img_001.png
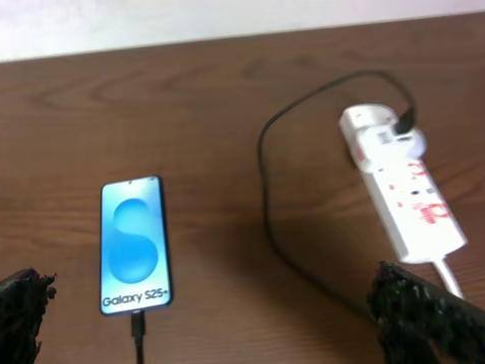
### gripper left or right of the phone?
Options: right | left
right

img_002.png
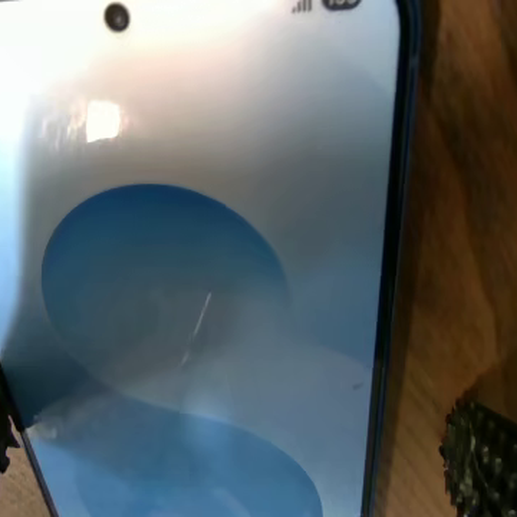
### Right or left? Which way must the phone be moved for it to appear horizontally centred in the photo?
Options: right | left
right

